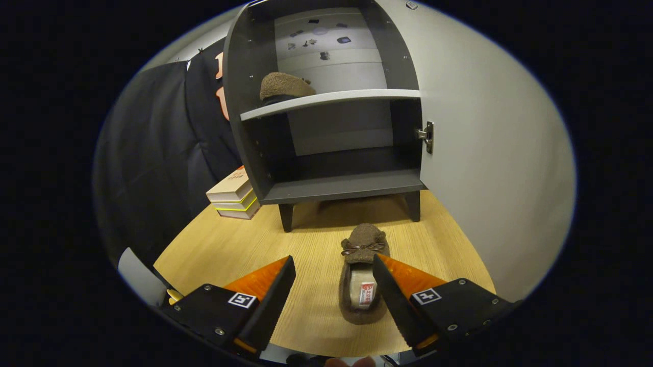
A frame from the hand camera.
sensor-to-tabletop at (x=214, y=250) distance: 13.4 in
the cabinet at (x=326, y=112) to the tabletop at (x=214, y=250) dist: 22.0 in
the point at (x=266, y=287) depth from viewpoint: 3.5 in
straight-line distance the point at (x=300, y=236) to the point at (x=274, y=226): 3.5 in
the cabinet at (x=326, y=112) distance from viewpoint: 18.1 in
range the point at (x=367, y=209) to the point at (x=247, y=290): 13.9 in
